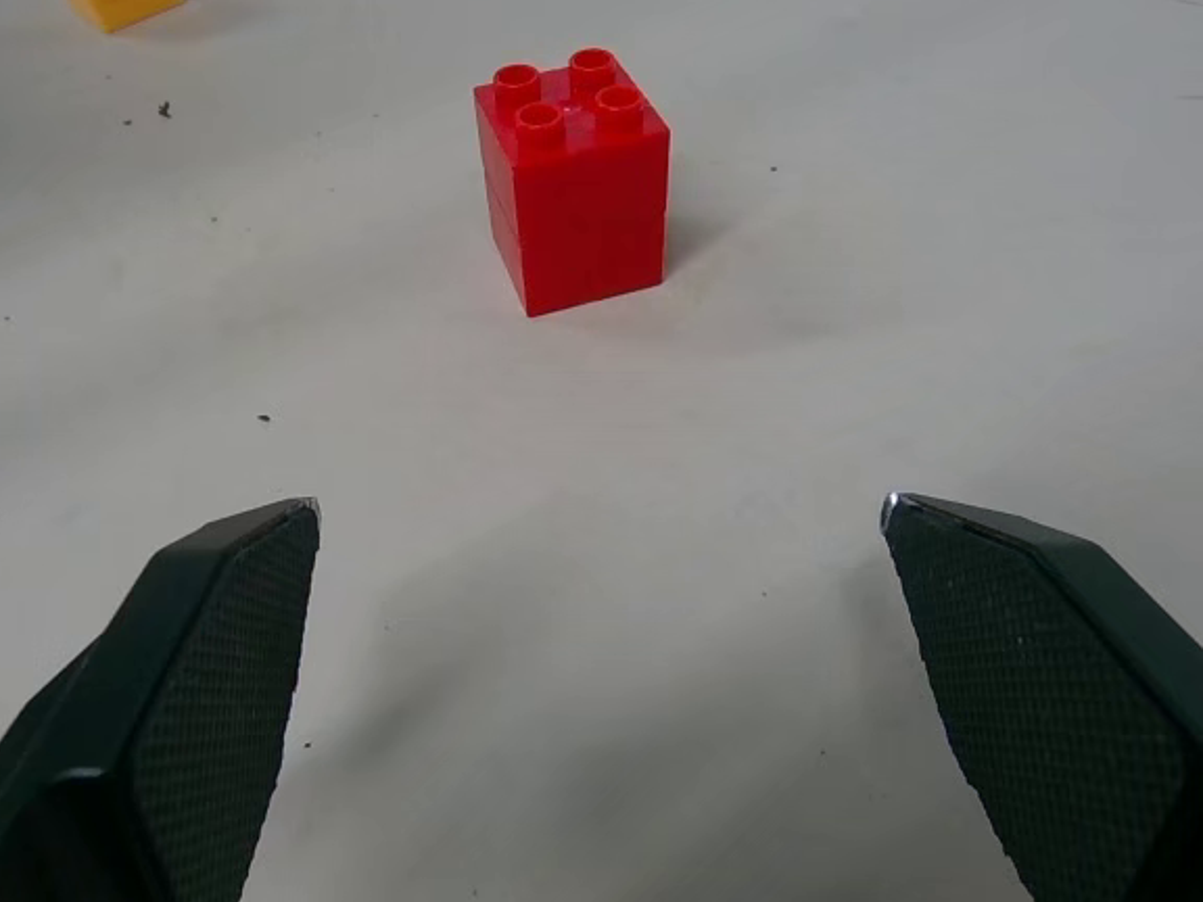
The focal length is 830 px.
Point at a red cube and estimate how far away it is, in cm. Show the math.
Location: (571, 186)
Opposite edges: (556, 67), (606, 298)
Size in pixels = √((606 - 556)² + (298 - 67)²) = 236 px
Physical size ≈ 4.7 cm
Distance = focal length · physical size / size in pixels = 830 · 4.7 / 236 = 16.5 cm
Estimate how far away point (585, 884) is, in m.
0.098
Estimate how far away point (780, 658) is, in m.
0.114
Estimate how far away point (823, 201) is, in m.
0.181
